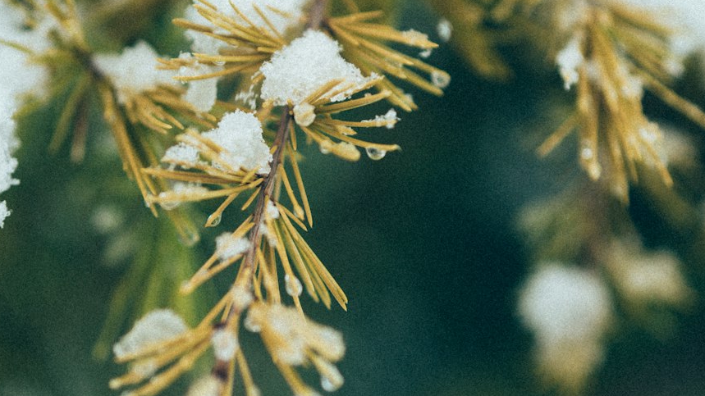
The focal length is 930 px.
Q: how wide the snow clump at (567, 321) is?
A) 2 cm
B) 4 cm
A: A)
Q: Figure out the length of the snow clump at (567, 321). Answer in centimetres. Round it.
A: 3 cm
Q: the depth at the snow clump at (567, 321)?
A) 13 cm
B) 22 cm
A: B)
